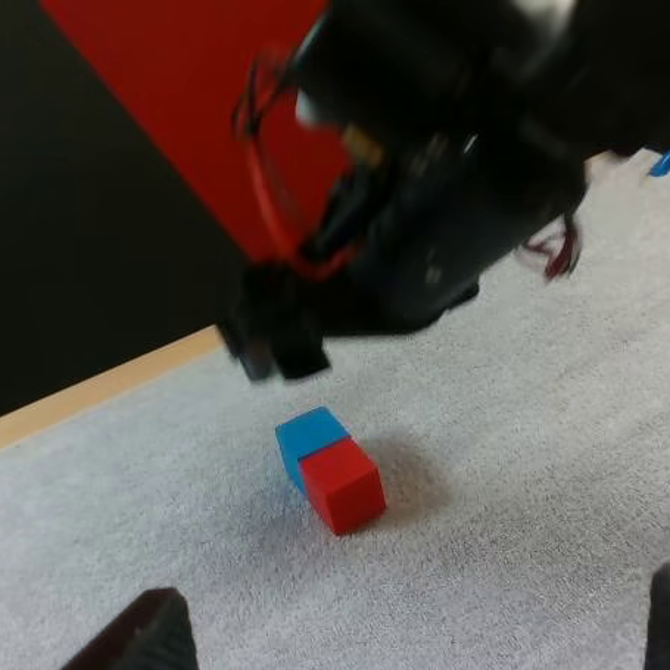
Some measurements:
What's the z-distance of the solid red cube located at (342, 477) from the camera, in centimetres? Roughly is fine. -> 57
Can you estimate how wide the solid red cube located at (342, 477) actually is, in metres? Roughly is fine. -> 0.05
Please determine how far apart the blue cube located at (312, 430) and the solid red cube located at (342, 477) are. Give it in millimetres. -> 53
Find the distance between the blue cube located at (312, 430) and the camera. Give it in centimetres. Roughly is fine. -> 61
